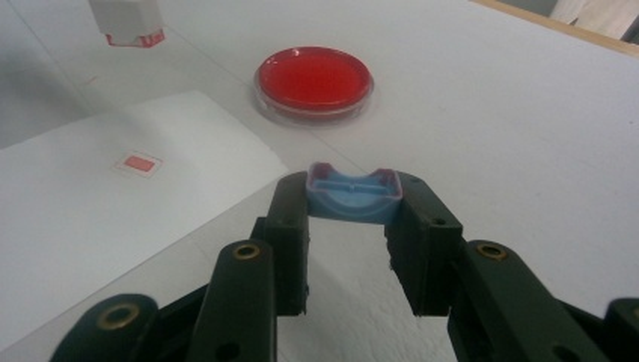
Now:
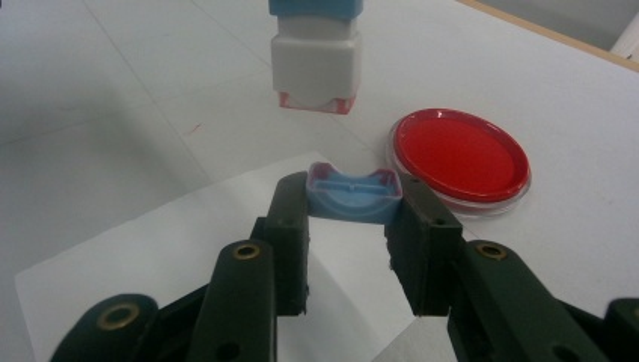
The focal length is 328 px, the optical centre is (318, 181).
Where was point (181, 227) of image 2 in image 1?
[63, 146]
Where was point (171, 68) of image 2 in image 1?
[76, 35]
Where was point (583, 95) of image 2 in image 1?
[453, 34]
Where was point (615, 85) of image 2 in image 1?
[485, 25]
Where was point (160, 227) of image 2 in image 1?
[44, 147]
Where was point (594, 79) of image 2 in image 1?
[468, 21]
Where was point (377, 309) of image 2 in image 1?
[220, 191]
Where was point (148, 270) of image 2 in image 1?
[29, 177]
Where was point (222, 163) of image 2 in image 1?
[111, 103]
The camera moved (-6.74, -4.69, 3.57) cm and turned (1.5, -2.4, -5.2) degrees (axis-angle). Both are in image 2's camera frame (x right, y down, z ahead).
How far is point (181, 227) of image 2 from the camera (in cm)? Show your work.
In image 1: (63, 146)
Lens distortion: small
Corrected for the turn = (63, 146) rotated by (-1.5, 2.4, 5.2) degrees = (89, 134)
Parallax in y = 134 − 227 = -93 px
Pixels from centre = 134 − 181 = -47 px
Depth = (focal length × move down − pixels from centre × move ahead) ÷ parallax = (328 × (-4.69) − (-47) × 3.57) ÷ (-93) = (-1538.32 − (-167.79)) ÷ (-93) = -1370.53 ÷ (-93) = 14.7 cm
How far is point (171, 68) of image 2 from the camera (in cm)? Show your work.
In image 1: (76, 35)
Lens distortion: small
Corrected for the turn = (76, 35) rotated by (-1.5, 2.4, 5.2) degrees = (112, 29)
Parallax in x = 112 − 171 = -59 px
Pixels from centre = 112 − 318 = -206 px
Depth = (focal length × move right − pixels from centre × move ahead) ÷ parallax = (328 × (-6.74) − (-206) × 3.57) ÷ (-59) = (-2210.72 − (-735.42)) ÷ (-59) = -1475.3 ÷ (-59) = 25.0 cm
